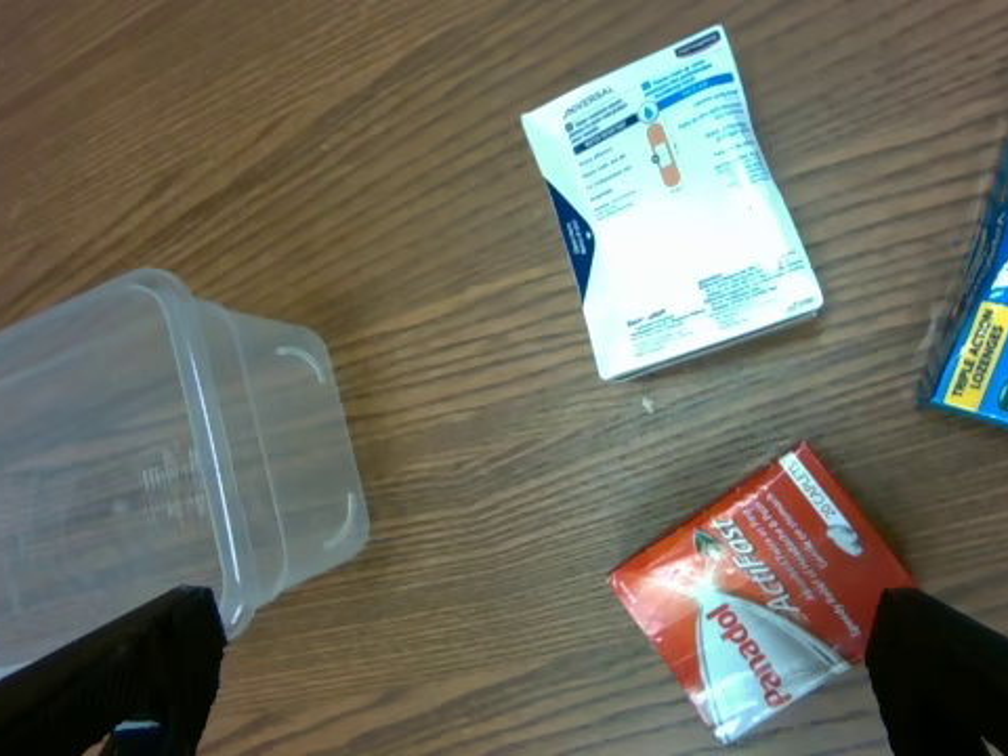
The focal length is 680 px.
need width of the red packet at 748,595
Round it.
0.08m
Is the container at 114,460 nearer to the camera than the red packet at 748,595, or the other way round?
the red packet
